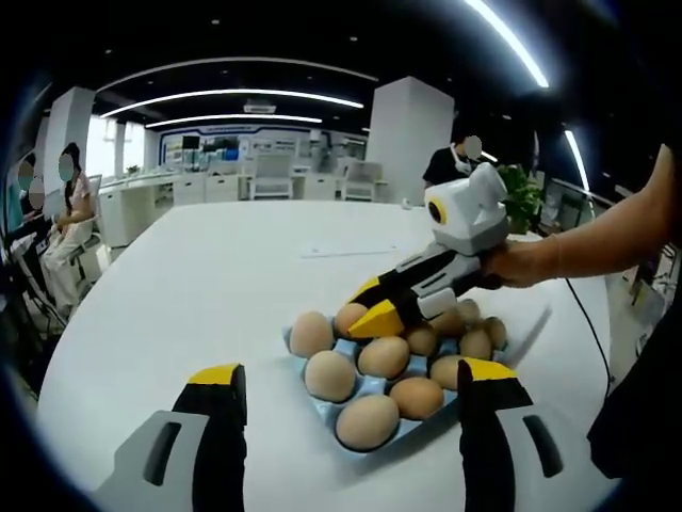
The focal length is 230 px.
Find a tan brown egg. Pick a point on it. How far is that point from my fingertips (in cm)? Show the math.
Where the fingertips would meet: pixel (343, 346), depth ≈ 12.4 cm
Tan brown egg: pixel (311, 331), depth ≈ 19.3 cm
Ahead = object depth - fingertip depth = 19.3 - 12.4 = 6.9 cm
Right of the fingertips ≈ -3.0 cm
Down from the fingertips ≈ 1.3 cm
Straight-line distance = √(ahead² + right² + down²) = √(6.9² + (-3.0)² + 1.3²) = 7.6 cm
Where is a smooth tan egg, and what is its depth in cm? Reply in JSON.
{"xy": [368, 421], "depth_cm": 11.9}
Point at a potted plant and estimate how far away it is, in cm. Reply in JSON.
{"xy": [522, 203], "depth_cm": 62.6}
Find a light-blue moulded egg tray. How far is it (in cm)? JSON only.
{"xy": [368, 384], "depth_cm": 15.9}
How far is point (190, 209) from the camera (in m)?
0.720
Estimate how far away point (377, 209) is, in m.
1.001
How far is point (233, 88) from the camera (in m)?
3.110
